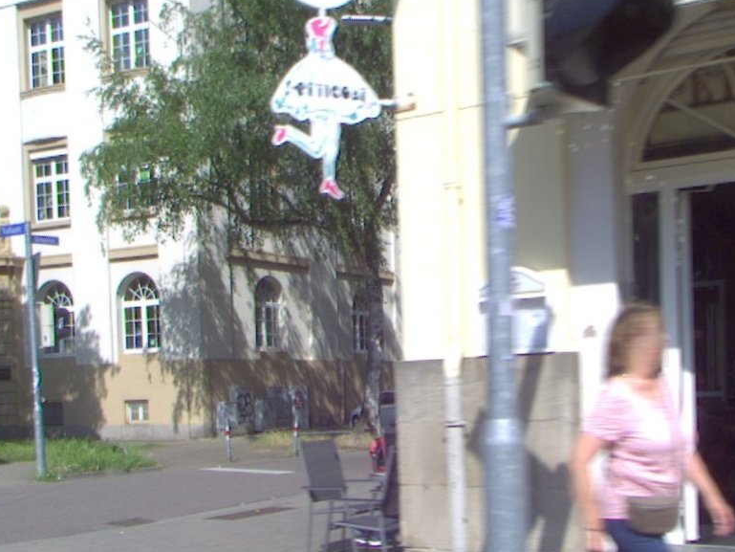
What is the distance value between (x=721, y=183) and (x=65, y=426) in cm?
2709

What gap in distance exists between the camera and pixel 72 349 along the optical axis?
30.6m

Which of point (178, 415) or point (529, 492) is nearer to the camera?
point (529, 492)

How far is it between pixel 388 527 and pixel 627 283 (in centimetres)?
240

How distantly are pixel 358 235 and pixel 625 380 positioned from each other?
18.5 metres

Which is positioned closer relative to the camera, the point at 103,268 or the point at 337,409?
the point at 103,268

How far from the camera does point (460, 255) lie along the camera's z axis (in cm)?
621

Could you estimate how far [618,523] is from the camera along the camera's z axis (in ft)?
12.0

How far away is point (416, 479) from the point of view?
6266 mm

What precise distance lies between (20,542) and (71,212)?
71.4 feet

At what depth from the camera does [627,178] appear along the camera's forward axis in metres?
6.18

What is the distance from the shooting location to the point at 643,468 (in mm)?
3735

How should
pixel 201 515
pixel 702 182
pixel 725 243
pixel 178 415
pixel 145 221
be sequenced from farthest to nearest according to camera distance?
pixel 178 415
pixel 145 221
pixel 725 243
pixel 201 515
pixel 702 182

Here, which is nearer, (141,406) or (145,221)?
(145,221)

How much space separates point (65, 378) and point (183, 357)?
452 centimetres

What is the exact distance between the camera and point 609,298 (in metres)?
5.86

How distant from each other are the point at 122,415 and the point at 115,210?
657 cm

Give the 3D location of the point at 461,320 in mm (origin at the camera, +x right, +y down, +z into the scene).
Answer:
(618, 281, 6178)

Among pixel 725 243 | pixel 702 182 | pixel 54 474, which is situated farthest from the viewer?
pixel 54 474

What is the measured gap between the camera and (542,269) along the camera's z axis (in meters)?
6.00

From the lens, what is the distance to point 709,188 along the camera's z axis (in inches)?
240

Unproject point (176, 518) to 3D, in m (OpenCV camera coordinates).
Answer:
(-2.51, 3.05, 12.12)

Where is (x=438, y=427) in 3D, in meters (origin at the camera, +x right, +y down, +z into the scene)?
(0.48, 0.97, 6.21)
